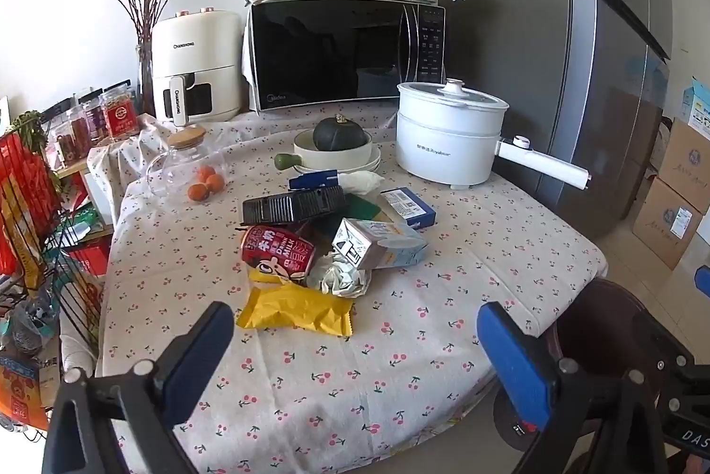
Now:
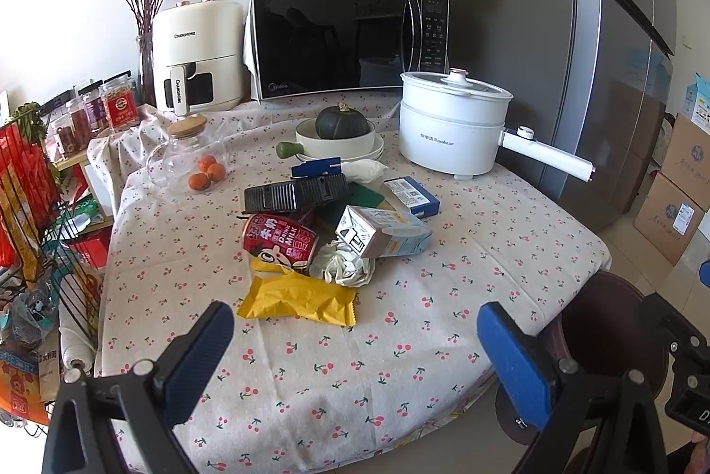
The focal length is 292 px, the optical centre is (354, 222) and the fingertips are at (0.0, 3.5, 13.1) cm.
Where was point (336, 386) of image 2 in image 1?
[333, 394]
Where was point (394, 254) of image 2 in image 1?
[390, 266]
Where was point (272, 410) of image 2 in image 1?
[270, 417]
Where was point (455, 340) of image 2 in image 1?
[450, 349]
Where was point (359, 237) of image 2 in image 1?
[355, 249]
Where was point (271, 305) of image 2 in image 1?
[269, 316]
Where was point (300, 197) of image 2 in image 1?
[297, 209]
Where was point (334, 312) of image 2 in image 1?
[330, 322]
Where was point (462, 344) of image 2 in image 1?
[457, 354]
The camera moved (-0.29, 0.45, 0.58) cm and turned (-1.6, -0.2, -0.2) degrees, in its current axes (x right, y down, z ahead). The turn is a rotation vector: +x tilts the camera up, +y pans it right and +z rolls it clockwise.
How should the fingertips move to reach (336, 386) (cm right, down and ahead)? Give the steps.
Same point in image 1: (333, 394)
Lens distortion: too large to triangulate
Depth by eye: about 22.6 cm
Right of the camera: about -1.6 cm
Down from the camera: about 14.3 cm
Offset = (right, down, depth) - fingertips = (-1.6, 14.3, 22.6) - (0.0, 3.5, 13.1) = (-1.6, 10.8, 9.5) cm
Between the fingers? no
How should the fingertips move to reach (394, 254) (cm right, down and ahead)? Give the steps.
Same point in image 1: (390, 266)
Lens distortion: small
Without the rotation = (390, 266) rotated by (1.6, 0.2, 0.2) degrees = (391, 258)
Parallax in y = 258 - 254 = 4 px, too small to triangulate
Depth by eye: about 32.5 cm
Right of the camera = (x - centre x) * depth / focal length = (394 - 354) * 32.5 / 292 = 4.5 cm
Down from the camera = (y - centre y) * depth / focal length = (254 - 222) * 32.5 / 292 = 3.6 cm
Offset = (right, down, depth) - fingertips = (4.5, 3.6, 32.5) - (0.0, 3.5, 13.1) = (4.5, 0.1, 19.4) cm
Between the fingers? no
